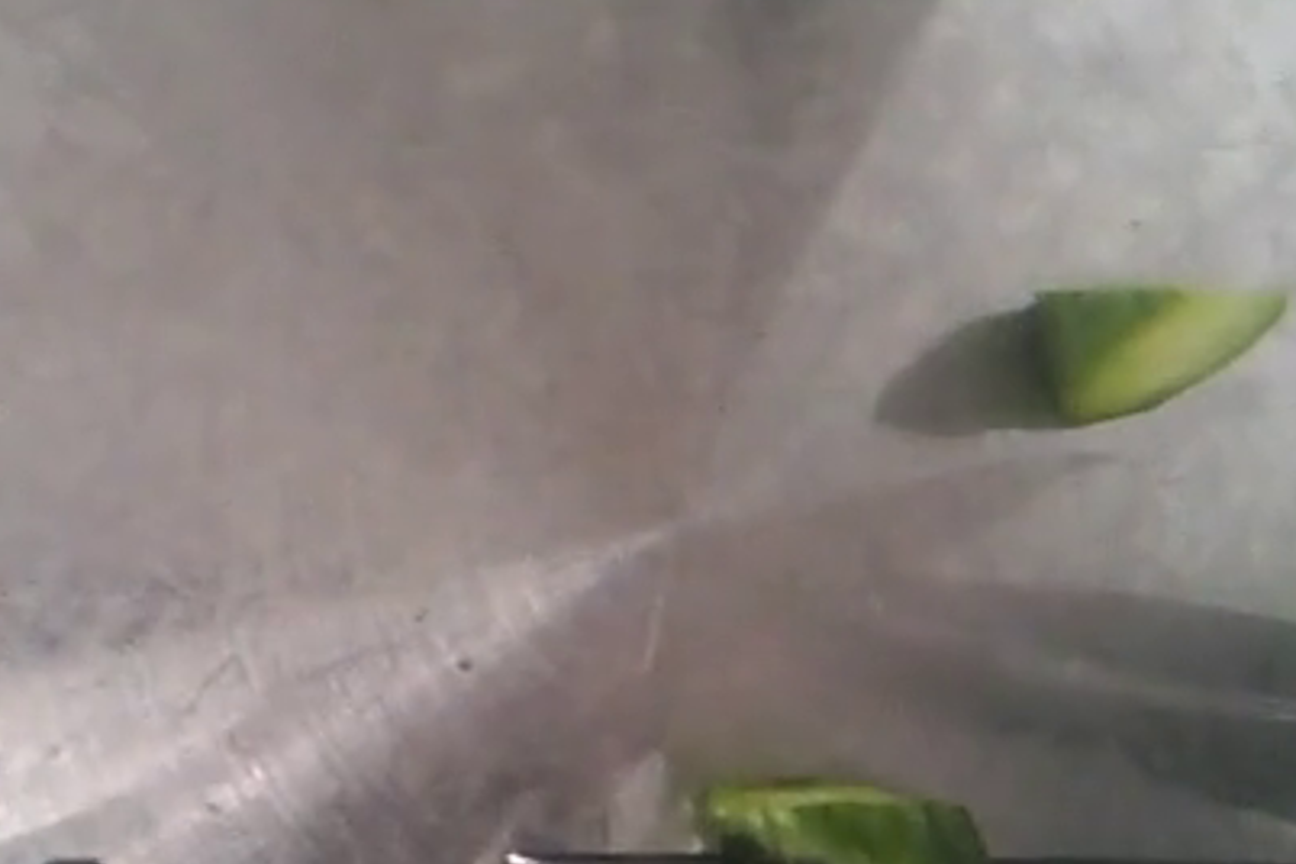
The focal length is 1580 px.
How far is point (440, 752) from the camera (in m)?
0.162
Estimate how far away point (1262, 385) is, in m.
0.174
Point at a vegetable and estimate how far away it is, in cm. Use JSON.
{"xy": [1126, 349], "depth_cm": 16.5}
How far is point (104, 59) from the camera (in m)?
0.166
